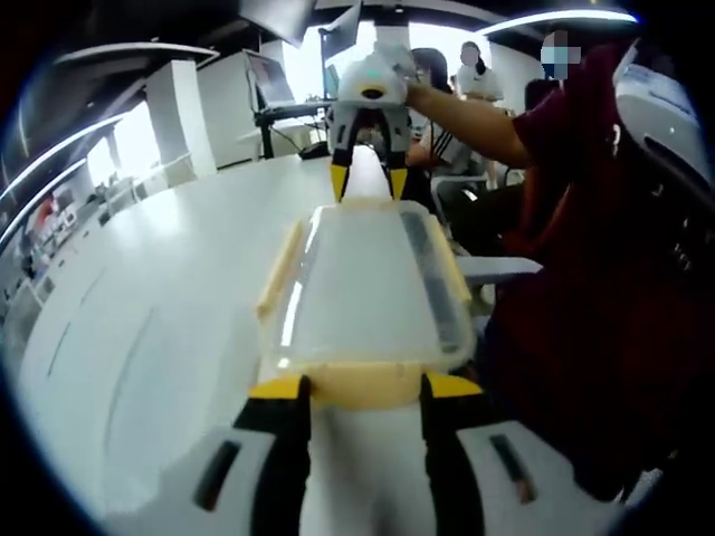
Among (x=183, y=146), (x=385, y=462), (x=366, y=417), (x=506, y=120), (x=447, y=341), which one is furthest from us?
(x=183, y=146)

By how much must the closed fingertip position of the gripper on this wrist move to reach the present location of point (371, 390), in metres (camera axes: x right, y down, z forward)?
(0.007, 0.014, -0.013)

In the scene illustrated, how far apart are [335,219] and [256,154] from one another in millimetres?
2169

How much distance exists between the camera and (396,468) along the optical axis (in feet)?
0.277

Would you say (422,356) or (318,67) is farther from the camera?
(318,67)

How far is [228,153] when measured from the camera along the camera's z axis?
380.7 cm

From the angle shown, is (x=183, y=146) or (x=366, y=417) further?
(x=183, y=146)

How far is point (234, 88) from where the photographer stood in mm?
3037

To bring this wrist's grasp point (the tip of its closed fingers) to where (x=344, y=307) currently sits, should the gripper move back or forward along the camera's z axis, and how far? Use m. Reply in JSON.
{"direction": "forward", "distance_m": 0.033}

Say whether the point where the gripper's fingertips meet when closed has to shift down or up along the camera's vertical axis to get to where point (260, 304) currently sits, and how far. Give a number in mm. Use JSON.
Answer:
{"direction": "up", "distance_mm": 24}

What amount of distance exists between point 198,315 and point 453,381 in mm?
208

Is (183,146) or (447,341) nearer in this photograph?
(447,341)

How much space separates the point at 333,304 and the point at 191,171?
426.2 cm

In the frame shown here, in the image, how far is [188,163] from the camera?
2813mm

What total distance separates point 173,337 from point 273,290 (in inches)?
4.46

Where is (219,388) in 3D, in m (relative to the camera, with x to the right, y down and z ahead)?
(-0.097, 0.082, 0.123)

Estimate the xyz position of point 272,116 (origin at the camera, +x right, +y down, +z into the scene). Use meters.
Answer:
(-0.301, -0.502, 0.627)

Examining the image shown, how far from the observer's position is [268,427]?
0.062 m

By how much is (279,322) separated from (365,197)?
0.226m

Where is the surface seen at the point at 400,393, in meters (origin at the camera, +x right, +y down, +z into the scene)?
(0.020, 0.067, 0.110)

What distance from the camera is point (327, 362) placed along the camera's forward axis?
0.126m

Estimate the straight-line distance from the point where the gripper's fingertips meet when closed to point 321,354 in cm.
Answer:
2.2

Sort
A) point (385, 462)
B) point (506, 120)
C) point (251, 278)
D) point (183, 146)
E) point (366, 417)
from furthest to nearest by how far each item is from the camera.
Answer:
1. point (183, 146)
2. point (506, 120)
3. point (251, 278)
4. point (366, 417)
5. point (385, 462)

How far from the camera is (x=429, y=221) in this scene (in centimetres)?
22.8

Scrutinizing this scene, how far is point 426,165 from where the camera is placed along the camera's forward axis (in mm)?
889

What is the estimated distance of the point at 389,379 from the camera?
112 mm

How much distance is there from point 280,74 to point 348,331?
43.06 inches
